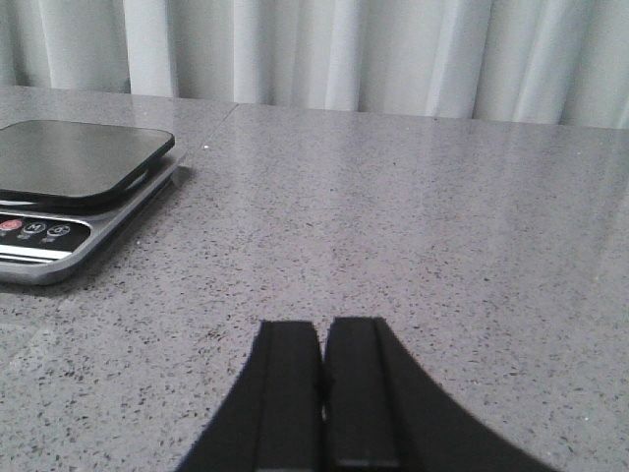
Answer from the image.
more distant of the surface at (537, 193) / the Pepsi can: No Pepsi can in view
the surface at (577, 310) z-depth (mm): 282
scale pixel: (80, 192)
